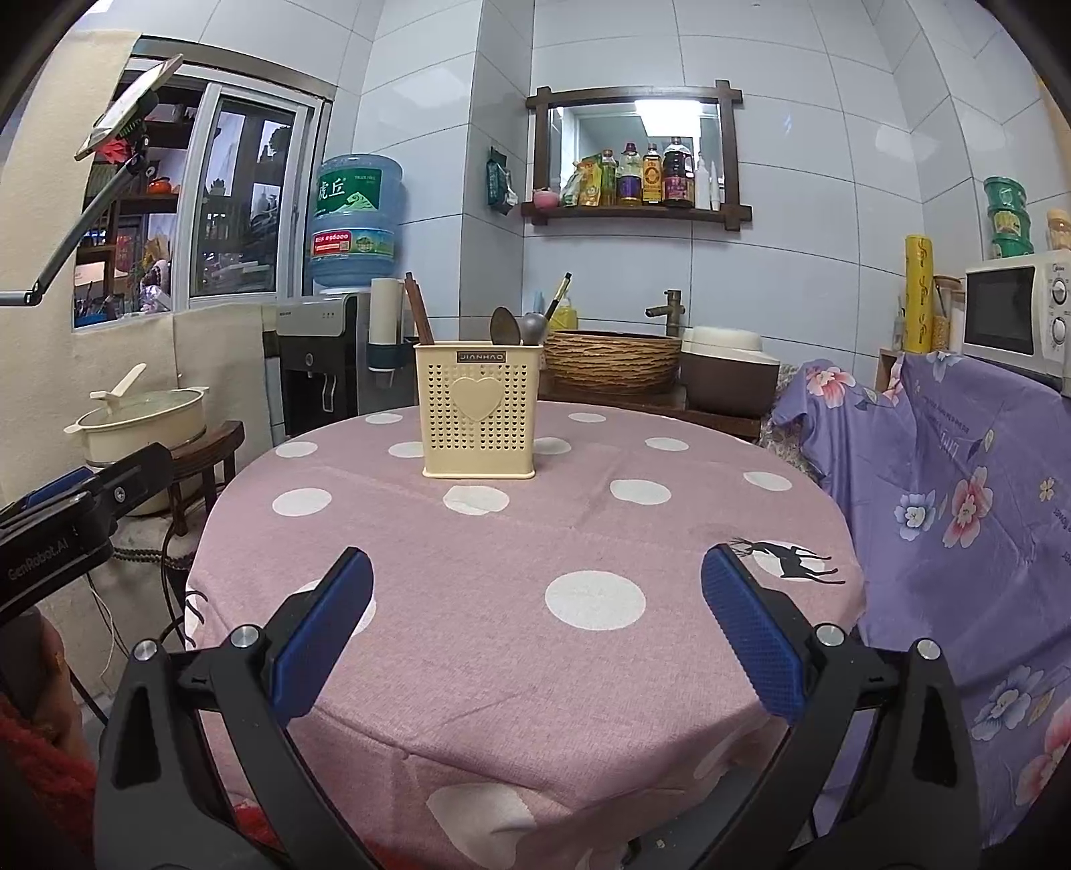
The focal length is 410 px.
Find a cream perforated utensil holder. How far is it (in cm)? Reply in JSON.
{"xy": [479, 419], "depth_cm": 46.0}
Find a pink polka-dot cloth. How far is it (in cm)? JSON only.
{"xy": [536, 536], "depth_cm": 35.9}
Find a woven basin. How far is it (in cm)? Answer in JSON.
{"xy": [613, 359], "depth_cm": 94.5}
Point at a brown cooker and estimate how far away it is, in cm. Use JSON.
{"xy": [727, 372], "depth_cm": 79.0}
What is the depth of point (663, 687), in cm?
19.1
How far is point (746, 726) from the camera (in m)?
0.17
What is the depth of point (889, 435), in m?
0.67
